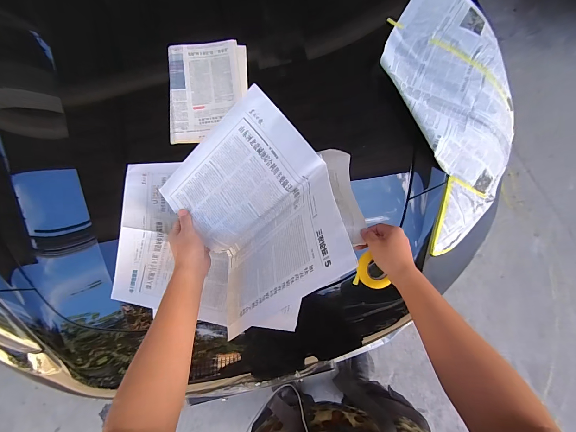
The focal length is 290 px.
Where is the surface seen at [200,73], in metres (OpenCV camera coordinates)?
(-0.232, -0.370, 0.759)

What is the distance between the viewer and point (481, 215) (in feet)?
2.794

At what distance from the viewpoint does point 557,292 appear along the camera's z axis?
54.30 inches

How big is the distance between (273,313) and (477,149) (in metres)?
0.691

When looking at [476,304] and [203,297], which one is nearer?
[203,297]

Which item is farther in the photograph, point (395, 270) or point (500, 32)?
point (500, 32)

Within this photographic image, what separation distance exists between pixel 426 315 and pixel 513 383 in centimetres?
11.8

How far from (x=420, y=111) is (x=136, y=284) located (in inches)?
31.05

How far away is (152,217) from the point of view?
59.5cm

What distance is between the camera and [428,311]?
1.476 feet

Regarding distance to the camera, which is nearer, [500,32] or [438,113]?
[438,113]

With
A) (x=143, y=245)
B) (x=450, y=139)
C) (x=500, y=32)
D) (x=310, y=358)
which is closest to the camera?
(x=143, y=245)

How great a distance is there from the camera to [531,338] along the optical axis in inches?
52.12

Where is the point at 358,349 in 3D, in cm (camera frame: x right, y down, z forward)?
(23.3, 45.0, 98.8)

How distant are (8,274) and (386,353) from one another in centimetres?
137.3

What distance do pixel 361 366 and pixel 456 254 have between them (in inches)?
27.14

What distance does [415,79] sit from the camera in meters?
0.802

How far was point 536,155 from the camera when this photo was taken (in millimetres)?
1727

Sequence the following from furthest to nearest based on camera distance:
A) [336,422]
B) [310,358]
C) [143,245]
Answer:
[310,358]
[143,245]
[336,422]

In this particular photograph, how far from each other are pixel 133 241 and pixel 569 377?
5.605 ft

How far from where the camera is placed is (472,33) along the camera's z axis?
0.833 metres

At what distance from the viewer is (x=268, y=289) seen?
440mm

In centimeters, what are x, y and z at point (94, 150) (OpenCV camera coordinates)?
(-138.4, -46.2, 200.2)
